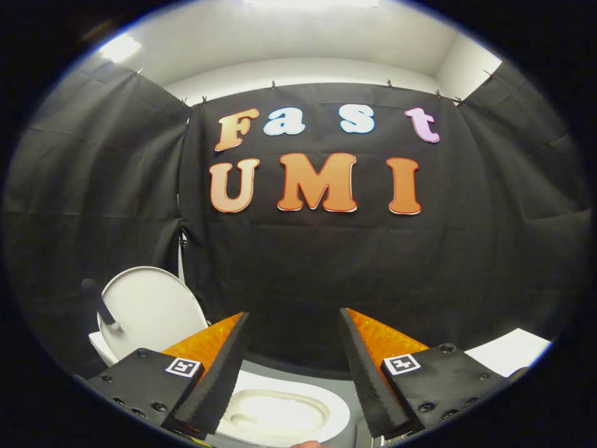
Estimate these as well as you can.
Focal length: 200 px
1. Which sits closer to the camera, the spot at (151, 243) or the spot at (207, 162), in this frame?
spot at (151, 243)
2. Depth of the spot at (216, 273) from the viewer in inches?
45.7
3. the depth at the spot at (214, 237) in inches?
45.1
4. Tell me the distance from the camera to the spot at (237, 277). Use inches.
42.8
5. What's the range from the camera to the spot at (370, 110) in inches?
37.1
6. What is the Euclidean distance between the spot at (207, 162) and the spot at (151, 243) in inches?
26.0
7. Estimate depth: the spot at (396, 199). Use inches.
34.4
